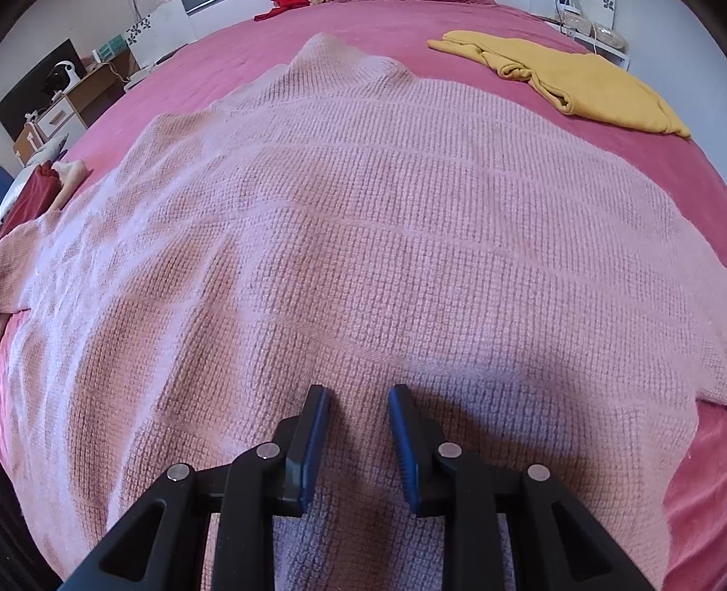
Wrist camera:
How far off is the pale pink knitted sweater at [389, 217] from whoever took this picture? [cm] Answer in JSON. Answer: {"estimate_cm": 13.1}
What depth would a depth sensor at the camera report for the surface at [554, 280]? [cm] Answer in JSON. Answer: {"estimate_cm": 11.1}
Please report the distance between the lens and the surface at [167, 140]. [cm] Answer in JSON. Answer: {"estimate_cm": 19.9}
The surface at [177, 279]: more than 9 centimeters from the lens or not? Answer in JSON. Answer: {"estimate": true}
